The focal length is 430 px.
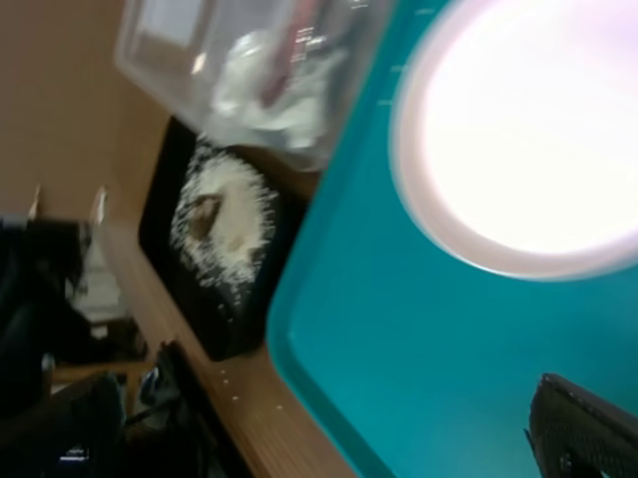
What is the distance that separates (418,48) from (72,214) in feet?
2.576

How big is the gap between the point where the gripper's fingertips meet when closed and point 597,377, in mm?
191

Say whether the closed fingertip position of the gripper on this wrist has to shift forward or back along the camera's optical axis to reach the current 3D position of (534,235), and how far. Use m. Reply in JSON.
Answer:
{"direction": "forward", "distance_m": 0.147}

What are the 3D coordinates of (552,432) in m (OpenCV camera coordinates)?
(0.048, 0.040, 0.087)

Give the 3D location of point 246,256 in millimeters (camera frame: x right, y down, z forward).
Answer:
(-76, 19, 454)

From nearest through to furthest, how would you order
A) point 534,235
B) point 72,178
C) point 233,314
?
point 534,235 → point 233,314 → point 72,178

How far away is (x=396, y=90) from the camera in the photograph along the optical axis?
1.073ft

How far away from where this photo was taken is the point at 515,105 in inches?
10.08

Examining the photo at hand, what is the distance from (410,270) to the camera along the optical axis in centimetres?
30.5

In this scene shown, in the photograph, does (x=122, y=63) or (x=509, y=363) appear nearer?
(x=509, y=363)

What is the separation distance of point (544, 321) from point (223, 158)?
1.262 ft

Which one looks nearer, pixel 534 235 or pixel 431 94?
pixel 534 235

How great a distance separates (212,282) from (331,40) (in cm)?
29.5

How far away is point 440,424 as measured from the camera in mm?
278

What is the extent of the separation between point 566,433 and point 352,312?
261mm

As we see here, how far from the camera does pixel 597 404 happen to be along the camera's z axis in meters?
0.075

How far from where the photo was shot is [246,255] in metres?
0.454

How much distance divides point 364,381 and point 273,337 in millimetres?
105

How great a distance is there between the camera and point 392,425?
30.5 centimetres

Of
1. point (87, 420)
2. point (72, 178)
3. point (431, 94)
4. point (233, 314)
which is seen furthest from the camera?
point (72, 178)

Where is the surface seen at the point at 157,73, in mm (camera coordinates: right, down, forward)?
(-198, -203, 528)

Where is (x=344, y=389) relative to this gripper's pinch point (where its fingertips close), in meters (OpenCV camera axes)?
(0.020, 0.085, 0.246)

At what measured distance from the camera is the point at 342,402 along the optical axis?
0.342 metres

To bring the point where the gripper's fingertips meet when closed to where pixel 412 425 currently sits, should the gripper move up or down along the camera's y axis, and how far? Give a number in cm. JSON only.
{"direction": "down", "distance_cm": 9.3}

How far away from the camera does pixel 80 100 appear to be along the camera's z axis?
0.772 meters

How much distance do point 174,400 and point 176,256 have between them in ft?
0.604

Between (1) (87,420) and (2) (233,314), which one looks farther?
(2) (233,314)
